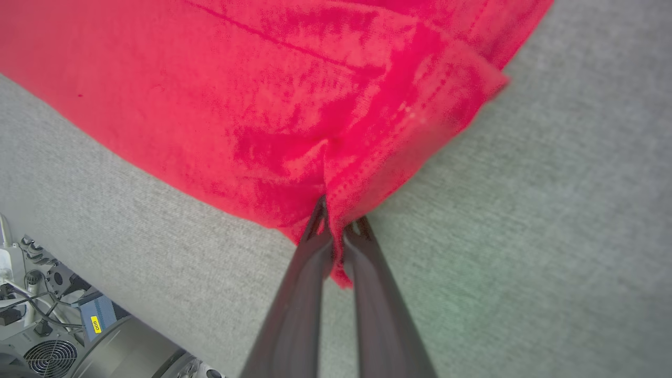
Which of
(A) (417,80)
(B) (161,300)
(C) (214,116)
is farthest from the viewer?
(B) (161,300)

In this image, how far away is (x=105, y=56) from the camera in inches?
4.01

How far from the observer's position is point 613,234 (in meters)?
0.079

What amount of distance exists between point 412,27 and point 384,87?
0.018 m

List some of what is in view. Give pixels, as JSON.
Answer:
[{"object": "fan-vented machine", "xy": [48, 357]}]

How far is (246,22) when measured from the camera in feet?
0.284

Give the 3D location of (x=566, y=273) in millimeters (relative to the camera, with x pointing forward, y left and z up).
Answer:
(84, -80, -30)

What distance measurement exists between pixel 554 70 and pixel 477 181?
40 millimetres

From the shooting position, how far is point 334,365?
116mm

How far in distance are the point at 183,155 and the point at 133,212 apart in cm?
5.0

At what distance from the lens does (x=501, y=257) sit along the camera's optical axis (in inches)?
3.46

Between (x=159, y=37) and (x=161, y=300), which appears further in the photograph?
(x=161, y=300)

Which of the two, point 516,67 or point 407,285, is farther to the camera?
point 407,285

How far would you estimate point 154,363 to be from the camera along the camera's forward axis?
294 millimetres

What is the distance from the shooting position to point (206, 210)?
112mm

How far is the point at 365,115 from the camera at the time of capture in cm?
8.4

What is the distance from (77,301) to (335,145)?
1.866 feet

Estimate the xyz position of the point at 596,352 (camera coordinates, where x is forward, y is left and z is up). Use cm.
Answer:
(8.8, -9.7, -6.1)
